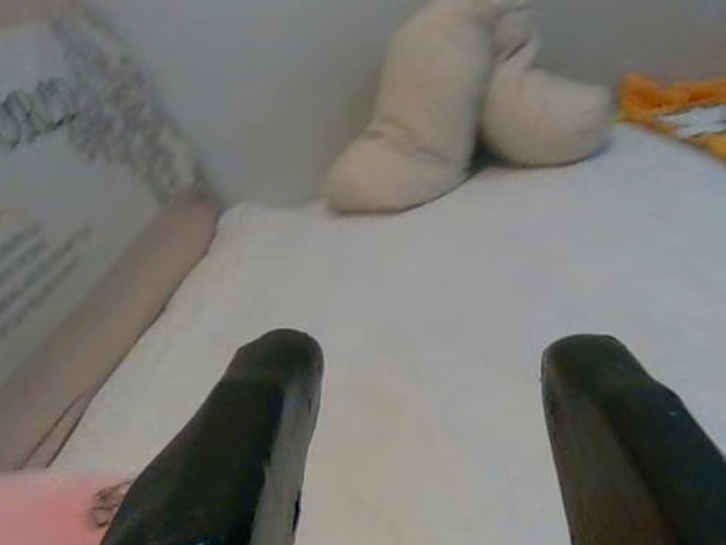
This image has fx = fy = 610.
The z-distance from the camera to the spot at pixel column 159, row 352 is 728 millimeters.
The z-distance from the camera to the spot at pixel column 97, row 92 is 968 millimeters.
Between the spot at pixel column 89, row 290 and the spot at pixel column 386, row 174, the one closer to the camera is the spot at pixel column 89, row 290.
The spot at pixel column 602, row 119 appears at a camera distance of 960 millimeters.
